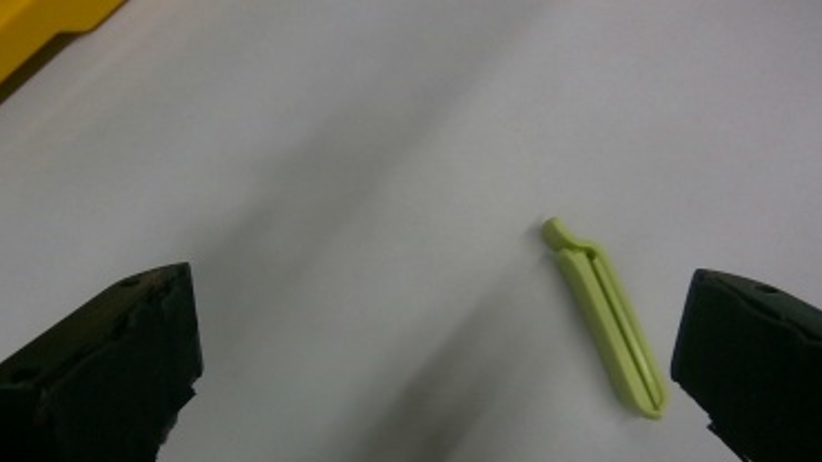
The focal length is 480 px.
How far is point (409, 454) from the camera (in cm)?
14.8
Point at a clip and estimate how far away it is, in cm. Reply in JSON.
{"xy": [603, 323], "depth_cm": 14.4}
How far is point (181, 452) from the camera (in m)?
0.149
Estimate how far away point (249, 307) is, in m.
0.158
